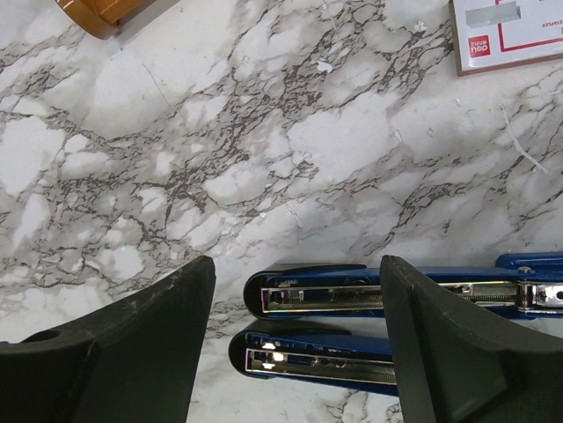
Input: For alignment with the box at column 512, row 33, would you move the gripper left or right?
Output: Right
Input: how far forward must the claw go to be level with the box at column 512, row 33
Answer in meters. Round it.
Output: Approx. 0.11 meters
